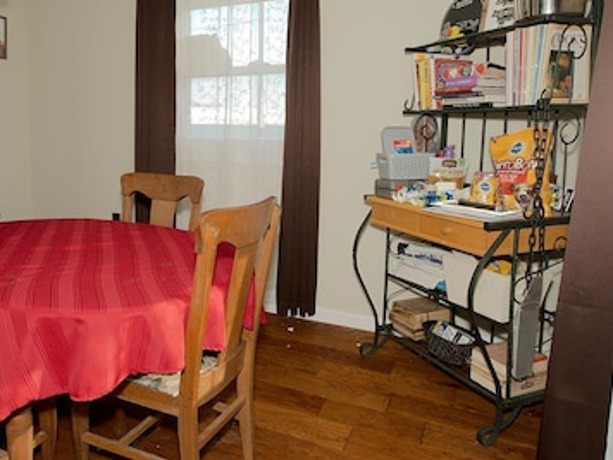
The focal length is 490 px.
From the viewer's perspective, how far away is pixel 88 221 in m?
2.09

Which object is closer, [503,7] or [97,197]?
[503,7]

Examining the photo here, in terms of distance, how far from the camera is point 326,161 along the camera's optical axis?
9.54 feet

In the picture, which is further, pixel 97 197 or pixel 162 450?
pixel 97 197

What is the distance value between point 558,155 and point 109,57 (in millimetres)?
2798

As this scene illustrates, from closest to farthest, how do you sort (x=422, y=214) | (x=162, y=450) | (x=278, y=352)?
(x=162, y=450), (x=422, y=214), (x=278, y=352)

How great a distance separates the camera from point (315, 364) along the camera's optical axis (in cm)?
254

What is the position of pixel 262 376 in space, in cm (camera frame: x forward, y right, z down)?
(238, -22, 69)

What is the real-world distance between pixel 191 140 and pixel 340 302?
4.48 feet

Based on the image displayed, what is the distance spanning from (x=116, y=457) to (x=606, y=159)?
5.80 ft

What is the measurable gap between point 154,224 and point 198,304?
3.45ft

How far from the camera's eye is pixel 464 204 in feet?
6.88

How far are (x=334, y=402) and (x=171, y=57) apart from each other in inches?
86.8

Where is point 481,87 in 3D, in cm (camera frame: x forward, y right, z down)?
(218, 74, -62)

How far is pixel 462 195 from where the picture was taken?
2257mm

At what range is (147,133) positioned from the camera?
121 inches

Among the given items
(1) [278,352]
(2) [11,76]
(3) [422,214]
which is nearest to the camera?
(3) [422,214]

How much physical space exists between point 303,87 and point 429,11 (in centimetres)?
76

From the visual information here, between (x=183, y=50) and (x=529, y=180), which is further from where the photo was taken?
(x=183, y=50)

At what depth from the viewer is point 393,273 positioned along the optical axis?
2750 mm

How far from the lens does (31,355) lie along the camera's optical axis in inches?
43.3

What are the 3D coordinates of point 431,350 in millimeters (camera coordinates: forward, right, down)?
(2462, 573, 562)

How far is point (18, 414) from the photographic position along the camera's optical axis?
1.23 m
